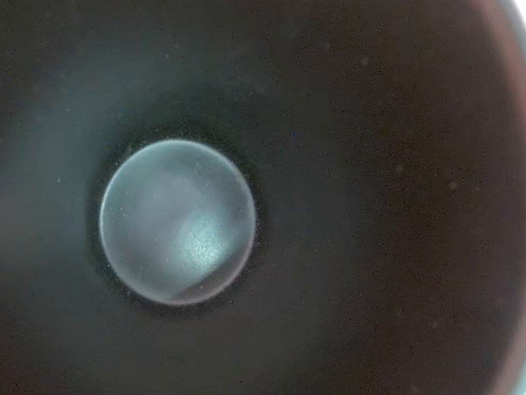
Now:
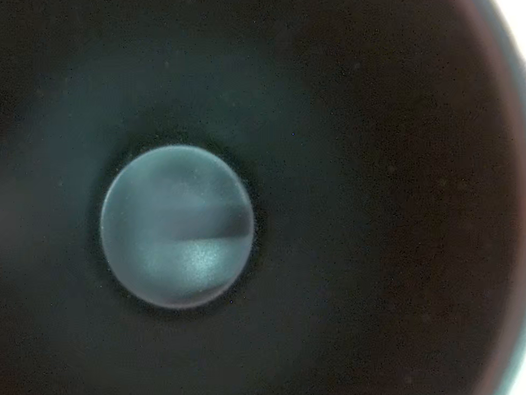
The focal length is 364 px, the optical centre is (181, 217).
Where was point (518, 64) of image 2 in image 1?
moved
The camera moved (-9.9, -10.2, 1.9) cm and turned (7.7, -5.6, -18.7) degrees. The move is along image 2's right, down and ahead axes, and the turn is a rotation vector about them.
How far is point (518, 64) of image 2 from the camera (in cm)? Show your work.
Match in image 1: it moved, so can't triangulate
Estimated depth ≈ 4.6 cm
